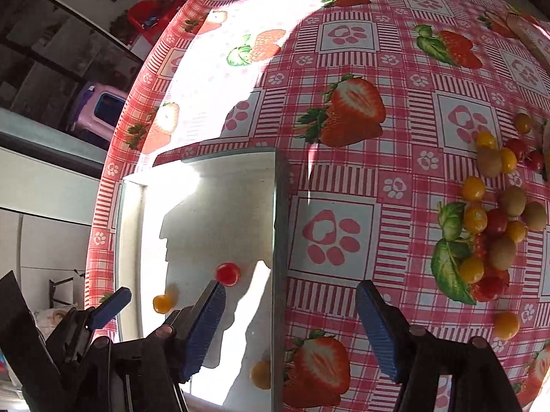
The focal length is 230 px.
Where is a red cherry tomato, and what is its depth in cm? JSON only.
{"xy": [227, 273], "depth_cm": 19.0}
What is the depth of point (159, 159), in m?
0.27
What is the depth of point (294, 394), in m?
0.18
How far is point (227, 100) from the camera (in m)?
0.25
